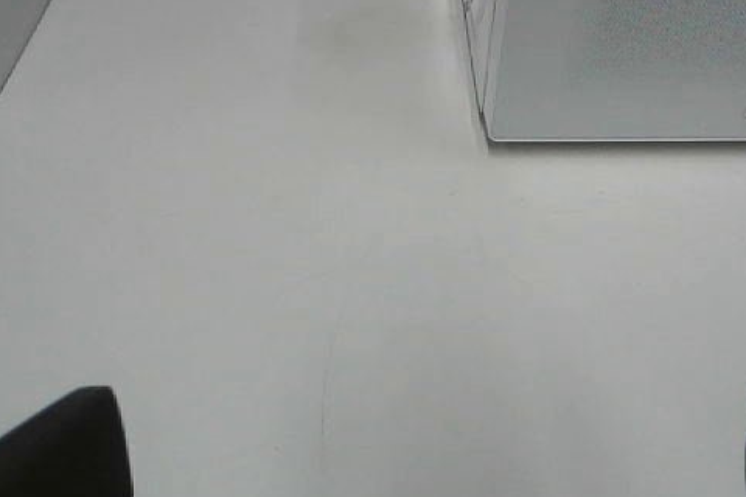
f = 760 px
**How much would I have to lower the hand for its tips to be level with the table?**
~25.6 cm

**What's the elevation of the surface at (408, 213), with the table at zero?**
~0.0 cm

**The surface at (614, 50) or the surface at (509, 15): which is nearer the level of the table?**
the surface at (614, 50)

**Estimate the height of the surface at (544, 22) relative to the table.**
~11.2 cm

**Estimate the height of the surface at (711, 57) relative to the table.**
~8.2 cm

